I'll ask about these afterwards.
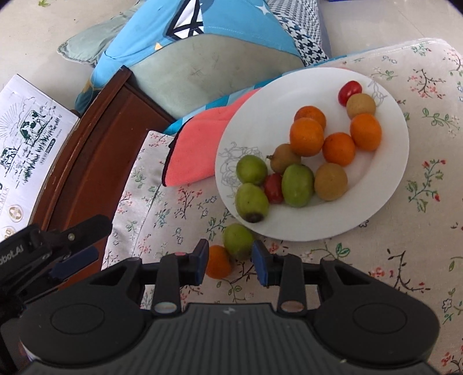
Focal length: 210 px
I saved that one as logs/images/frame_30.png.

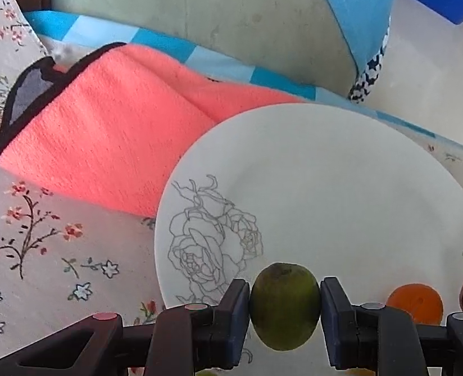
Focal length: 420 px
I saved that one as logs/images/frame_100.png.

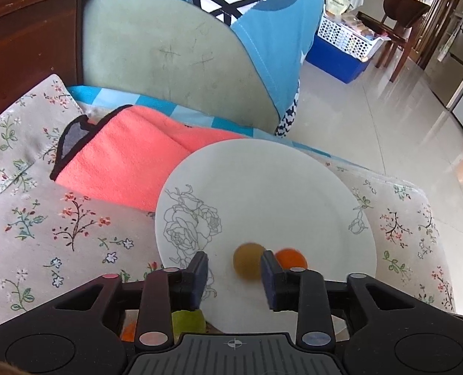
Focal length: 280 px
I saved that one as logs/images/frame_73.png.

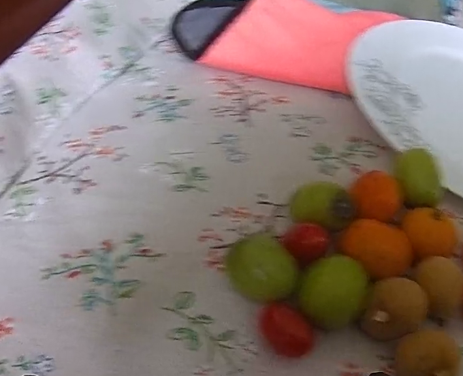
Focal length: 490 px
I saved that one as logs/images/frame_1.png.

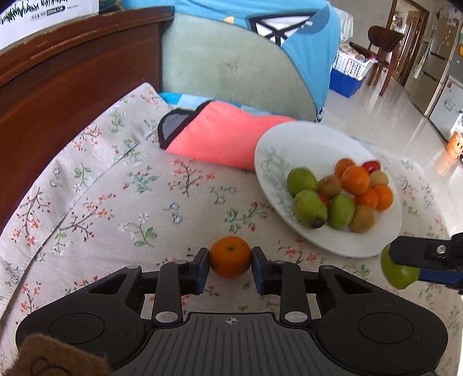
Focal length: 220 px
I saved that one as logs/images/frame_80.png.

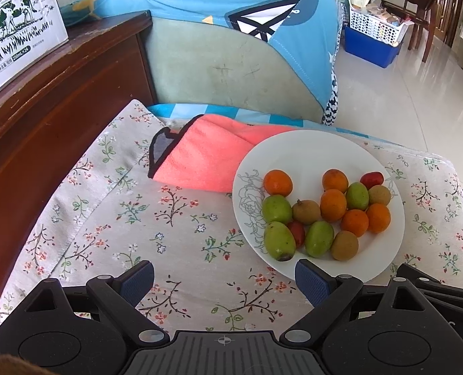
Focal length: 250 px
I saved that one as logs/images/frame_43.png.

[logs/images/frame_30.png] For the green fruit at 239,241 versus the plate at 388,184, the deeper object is the green fruit.
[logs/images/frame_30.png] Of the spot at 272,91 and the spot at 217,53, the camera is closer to the spot at 272,91.
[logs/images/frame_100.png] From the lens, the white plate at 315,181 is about 248 mm away.
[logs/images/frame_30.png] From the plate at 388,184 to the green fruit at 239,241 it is 129 mm.
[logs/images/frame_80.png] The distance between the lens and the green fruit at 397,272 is 106 mm.
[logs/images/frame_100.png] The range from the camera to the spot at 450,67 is 1161 mm.
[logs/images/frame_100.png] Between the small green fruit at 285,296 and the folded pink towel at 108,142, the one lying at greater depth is the folded pink towel.
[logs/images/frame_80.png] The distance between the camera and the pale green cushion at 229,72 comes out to 364 mm.
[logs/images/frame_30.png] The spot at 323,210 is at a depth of 159 mm.
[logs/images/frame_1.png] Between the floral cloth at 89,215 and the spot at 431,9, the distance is 402 mm.
